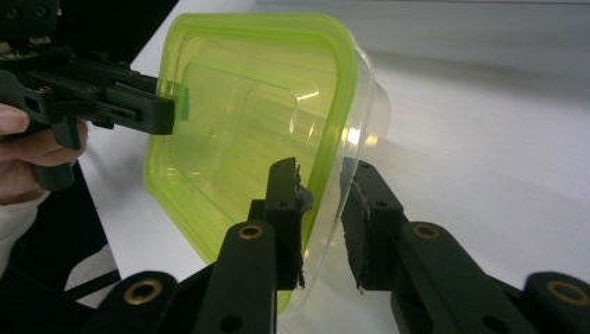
Determine whether pixel (521, 301) or the container @ (238, 117) is closer to the camera.
Pixel (521, 301), I think.
is pixel (262, 120) closer than 0.26 m to the camera
yes
depth of pixel (237, 84)
Roughly is fine.
Close to 0.17 m.
Check whether pixel (347, 302) lies at a greater depth than pixel (39, 128).
no
Calculate the distance from pixel (237, 84) to the container @ (238, 117). Roughly is fine.
0.02 m
